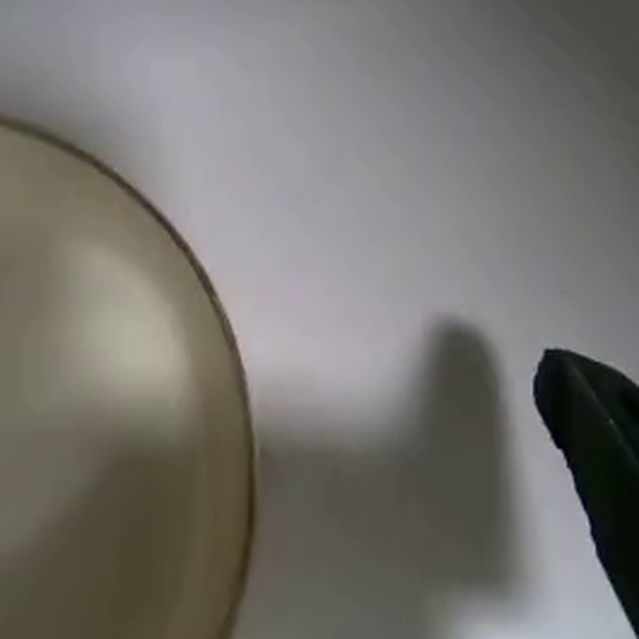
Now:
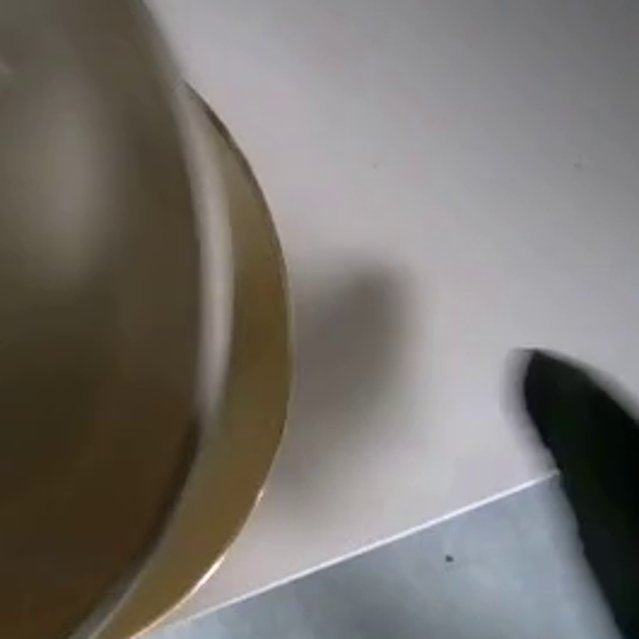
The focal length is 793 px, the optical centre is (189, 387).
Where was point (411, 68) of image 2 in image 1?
[416, 283]
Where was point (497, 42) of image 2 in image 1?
[510, 276]
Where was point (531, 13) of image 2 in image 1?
[548, 255]
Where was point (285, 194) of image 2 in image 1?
[261, 384]
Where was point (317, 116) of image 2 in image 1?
[309, 311]
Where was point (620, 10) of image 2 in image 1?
out of view
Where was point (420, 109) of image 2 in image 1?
[421, 327]
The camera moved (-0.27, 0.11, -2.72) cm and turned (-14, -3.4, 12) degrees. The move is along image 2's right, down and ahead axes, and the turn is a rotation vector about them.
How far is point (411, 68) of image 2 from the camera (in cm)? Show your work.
Same point in image 1: (416, 283)
Lens distortion: small
Without the rotation = (416, 283) rotated by (14, 3.4, -12) degrees = (436, 16)
Shift in y = 16 − 68 = -52 px
Pixels from centre = 16 − 387 = -371 px
Depth = (focal length × move down − pixels from centre × move ahead) / shift = (793 × 0.11 − (-371) × (-2.72)) / (-52) = (87.23 − 1009.12) / (-52) = -921.89 / (-52) = 17.7 cm
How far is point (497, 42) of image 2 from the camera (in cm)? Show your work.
Same point in image 1: (510, 276)
Lens distortion: small
Without the rotation = (510, 276) rotated by (14, 3.4, -12) degrees = (539, -17)
Shift in y = -17 − 42 = -59 px
Pixels from centre = -17 − 387 = -404 px
Depth = (focal length × move down − pixels from centre × move ahead) / shift = (793 × 0.11 − (-404) × (-2.72)) / (-59) = (87.23 − 1098.88) / (-59) = -1011.65 / (-59) = 17.1 cm
